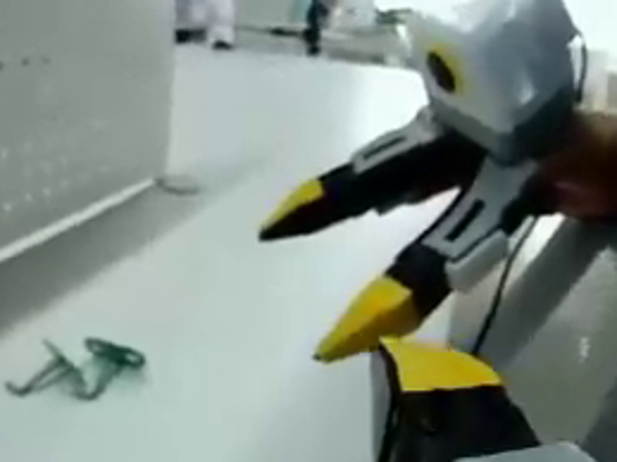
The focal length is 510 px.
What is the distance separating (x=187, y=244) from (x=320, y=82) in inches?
42.01

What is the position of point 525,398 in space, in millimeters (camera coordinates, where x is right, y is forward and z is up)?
(169, 344, -131)

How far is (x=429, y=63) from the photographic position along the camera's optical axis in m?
0.234

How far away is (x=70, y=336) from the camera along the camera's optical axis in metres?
0.336

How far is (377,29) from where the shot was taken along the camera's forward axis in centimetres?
335.6

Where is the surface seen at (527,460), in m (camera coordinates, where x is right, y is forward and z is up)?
(0.044, 0.083, -0.044)

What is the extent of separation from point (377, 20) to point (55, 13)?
11.754ft

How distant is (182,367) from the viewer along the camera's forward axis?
1.103 ft

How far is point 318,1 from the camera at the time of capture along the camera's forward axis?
84.34 inches

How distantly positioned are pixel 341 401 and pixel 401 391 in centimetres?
23.7

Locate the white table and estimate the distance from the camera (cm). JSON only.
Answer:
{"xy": [225, 225], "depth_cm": 54.4}

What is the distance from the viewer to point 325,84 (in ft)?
4.677

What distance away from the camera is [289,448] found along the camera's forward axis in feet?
0.950

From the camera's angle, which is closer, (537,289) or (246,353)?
(246,353)

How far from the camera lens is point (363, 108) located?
1166mm

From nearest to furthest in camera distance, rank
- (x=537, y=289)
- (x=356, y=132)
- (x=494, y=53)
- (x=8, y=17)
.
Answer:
(x=494, y=53) < (x=8, y=17) < (x=537, y=289) < (x=356, y=132)

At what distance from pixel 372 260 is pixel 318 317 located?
121 mm

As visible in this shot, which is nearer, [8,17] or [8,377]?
[8,377]
